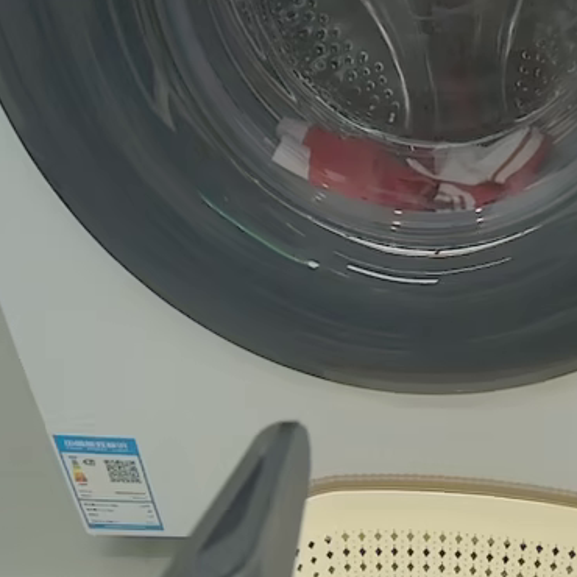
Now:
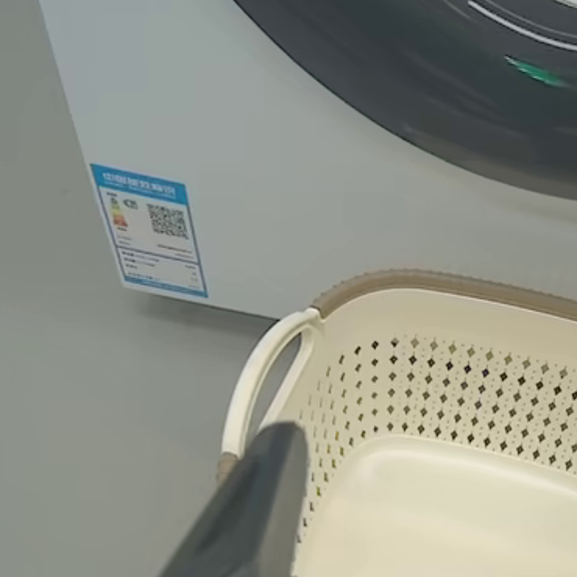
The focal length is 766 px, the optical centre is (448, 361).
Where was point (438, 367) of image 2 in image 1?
[370, 554]
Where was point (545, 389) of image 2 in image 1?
[463, 556]
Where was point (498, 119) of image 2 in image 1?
[373, 349]
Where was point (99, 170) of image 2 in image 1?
[60, 439]
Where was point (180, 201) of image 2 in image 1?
[131, 453]
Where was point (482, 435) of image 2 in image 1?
out of view
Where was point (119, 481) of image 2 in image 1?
out of view
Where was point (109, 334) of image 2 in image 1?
out of view
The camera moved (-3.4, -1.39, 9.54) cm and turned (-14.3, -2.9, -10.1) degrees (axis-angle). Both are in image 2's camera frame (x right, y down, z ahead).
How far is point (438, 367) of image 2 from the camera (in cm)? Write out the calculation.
Match in image 1: (370, 554)
Lens distortion: small
Without the rotation = (370, 554) rotated by (14.3, 2.9, 10.1) degrees = (396, 347)
Disparity in x = 396 − 438 = -42 px
Pixels from centre = 396 − 448 = -52 px
Depth = (focal length × move right − pixels from centre × move ahead) ÷ disparity = (766 × (-3.4) − (-52) × 9.54) ÷ (-42) = (-2604.4 − (-496.08)) ÷ (-42) = -2108.32 ÷ (-42) = 50.2 cm
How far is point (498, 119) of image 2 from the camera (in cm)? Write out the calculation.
Match in image 1: (373, 349)
Lens distortion: small
Without the rotation = (373, 349) rotated by (14.3, 2.9, 10.1) degrees = (431, 144)
Disparity in x = 431 − 498 = -67 px
Pixels from centre = 431 − 448 = -17 px
Depth = (focal length × move right − pixels from centre × move ahead) ÷ disparity = (766 × (-3.4) − (-17) × 9.54) ÷ (-67) = (-2604.4 − (-162.18)) ÷ (-67) = -2442.22 ÷ (-67) = 36.5 cm
